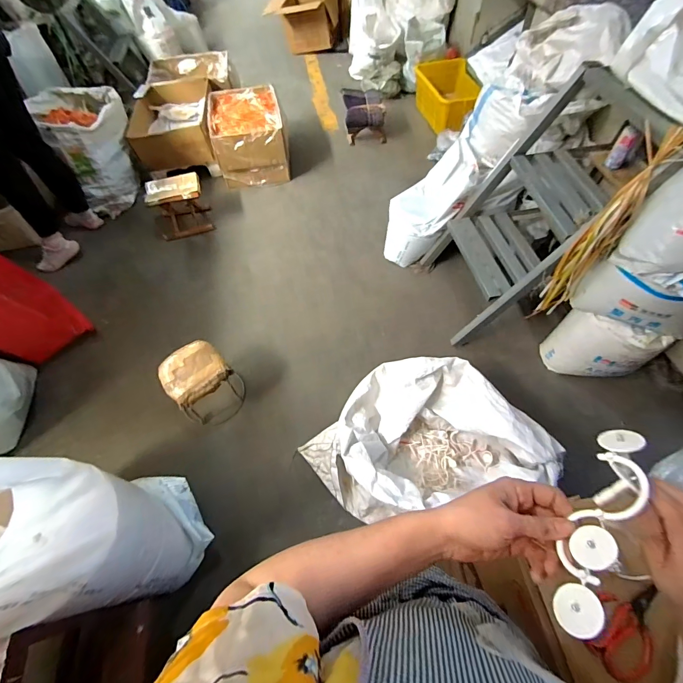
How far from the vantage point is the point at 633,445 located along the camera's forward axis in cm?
33.2

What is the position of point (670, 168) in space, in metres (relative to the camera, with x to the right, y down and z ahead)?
(0.894, -0.470, 0.986)

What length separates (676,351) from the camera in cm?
133.4

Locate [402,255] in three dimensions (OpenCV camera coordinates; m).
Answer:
(0.302, -0.425, 1.789)

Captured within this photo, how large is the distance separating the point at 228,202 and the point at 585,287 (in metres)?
1.774

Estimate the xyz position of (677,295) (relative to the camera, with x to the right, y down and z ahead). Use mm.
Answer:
(995, -137, 1073)

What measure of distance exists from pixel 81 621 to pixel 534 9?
9.980 feet

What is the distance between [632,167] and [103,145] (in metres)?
2.369

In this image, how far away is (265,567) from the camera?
36.6 centimetres

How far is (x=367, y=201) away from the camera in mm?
2118

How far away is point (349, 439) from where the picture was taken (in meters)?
1.258

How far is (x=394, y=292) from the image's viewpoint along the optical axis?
1.775 metres

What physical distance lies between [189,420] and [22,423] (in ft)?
2.003

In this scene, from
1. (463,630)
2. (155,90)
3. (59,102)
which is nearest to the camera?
(463,630)

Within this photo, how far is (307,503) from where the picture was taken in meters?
1.328

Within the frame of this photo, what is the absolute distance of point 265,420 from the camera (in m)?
1.458

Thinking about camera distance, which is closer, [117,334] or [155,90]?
[117,334]

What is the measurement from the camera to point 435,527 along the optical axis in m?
0.345

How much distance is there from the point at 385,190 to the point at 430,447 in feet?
4.944

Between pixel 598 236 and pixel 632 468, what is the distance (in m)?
1.078

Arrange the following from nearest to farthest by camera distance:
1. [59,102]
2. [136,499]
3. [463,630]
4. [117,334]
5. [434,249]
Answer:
1. [463,630]
2. [136,499]
3. [117,334]
4. [434,249]
5. [59,102]

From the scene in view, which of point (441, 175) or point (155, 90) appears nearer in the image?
point (441, 175)

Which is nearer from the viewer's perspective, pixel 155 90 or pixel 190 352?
pixel 190 352
